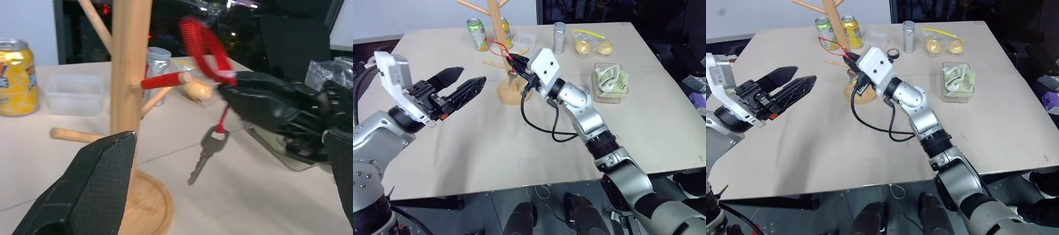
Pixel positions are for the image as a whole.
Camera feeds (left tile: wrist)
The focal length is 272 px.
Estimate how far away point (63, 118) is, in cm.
47.9
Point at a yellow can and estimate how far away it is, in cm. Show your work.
Pixel: (10, 76)
Edges: (6, 38), (17, 116)
Size in the image = √((17 − 6)² + (116 − 38)²) = 79 px
True size ≈ 12.8 cm
Depth = focal length × true size ÷ size in the image = 272 × 12.8 ÷ 79 = 44.1 cm
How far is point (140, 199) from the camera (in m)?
0.348
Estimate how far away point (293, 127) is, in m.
0.182
